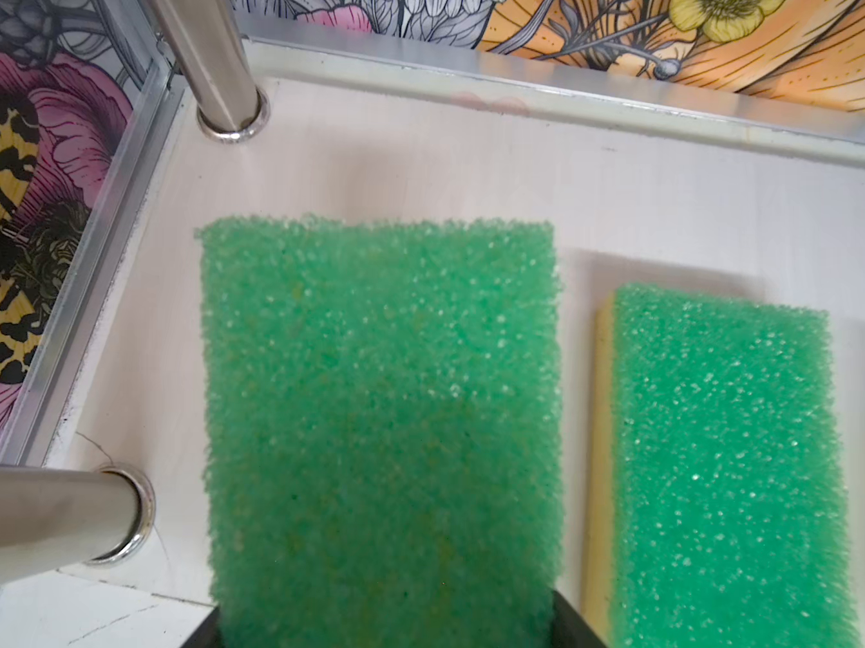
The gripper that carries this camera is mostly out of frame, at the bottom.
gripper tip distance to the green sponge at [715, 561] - 0.098m
